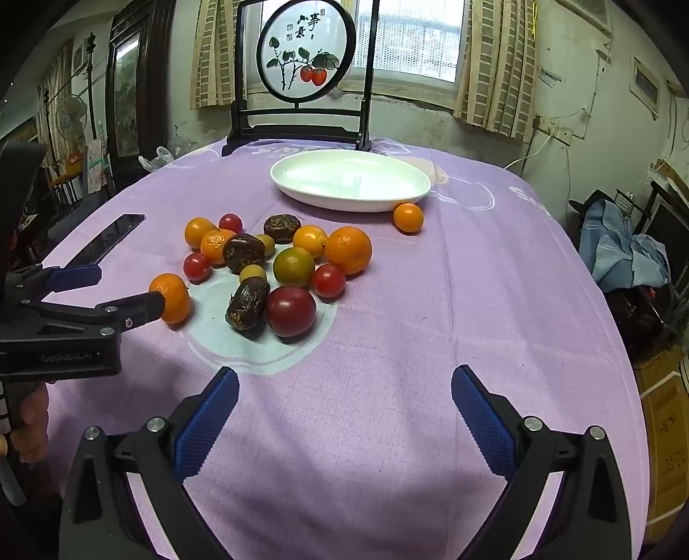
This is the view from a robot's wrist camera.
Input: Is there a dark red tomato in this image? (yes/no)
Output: Yes.
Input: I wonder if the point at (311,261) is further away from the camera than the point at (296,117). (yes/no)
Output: No.
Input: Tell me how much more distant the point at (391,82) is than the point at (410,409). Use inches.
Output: About 28.3 inches.
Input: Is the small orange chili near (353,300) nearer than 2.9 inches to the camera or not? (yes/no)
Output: Not found.
